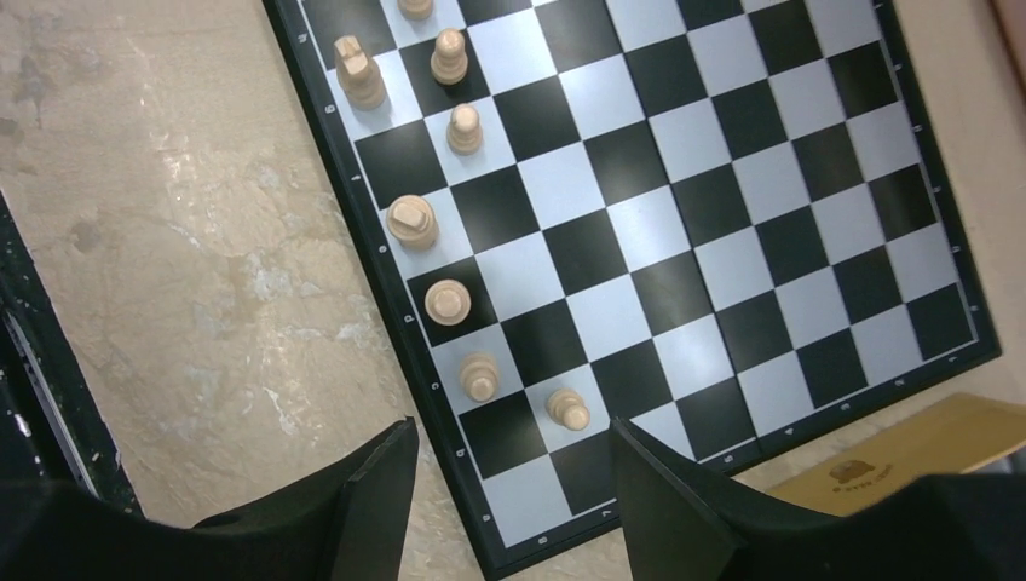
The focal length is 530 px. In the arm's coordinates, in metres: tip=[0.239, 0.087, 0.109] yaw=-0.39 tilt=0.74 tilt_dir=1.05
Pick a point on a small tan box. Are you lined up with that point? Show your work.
Small tan box: pixel (967, 430)
Where the gripper would land if lowered vertically: (498, 394)
Offset right in the image ≈ 0.229 m
Offset up in the image ≈ -0.028 m
Image right, in the arm's axes = (cos(yaw), sin(yaw)) = (cos(-0.39), sin(-0.39)) = (0.925, -0.380)
Image up, in the arm's axes = (-sin(yaw), cos(yaw)) = (0.380, 0.925)
Move = offset right × image right + offset up × image up = 0.229 × (0.925, -0.380) + (-0.028) × (0.380, 0.925) = (0.201, -0.113) m
Target = tip + move = (0.239, 0.087) + (0.201, -0.113) = (0.440, -0.026) m
Distance to move = √(0.201² + (-0.113)²) = 0.231 m
Lined up (within 0.02 m)? 0.231 ≥ 0.02, so no
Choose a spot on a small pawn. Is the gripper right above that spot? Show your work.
Small pawn: pixel (465, 133)
Where the gripper would land if lowered vertically: (498, 394)
Offset right in the image ≈ -0.012 m
Offset up in the image ≈ 0.100 m
Image right, in the arm's axes = (cos(yaw), sin(yaw)) = (cos(-0.39), sin(-0.39)) = (0.925, -0.380)
Image up, in the arm's axes = (-sin(yaw), cos(yaw)) = (0.380, 0.925)
Move = offset right × image right + offset up × image up = -0.012 × (0.925, -0.380) + 0.100 × (0.380, 0.925) = (0.027, 0.097) m
Target = tip + move = (0.239, 0.087) + (0.027, 0.097) = (0.266, 0.184) m
Distance to move = √(0.027² + 0.097²) = 0.101 m
Lined up (within 0.02 m)? 0.101 ≥ 0.02, so no
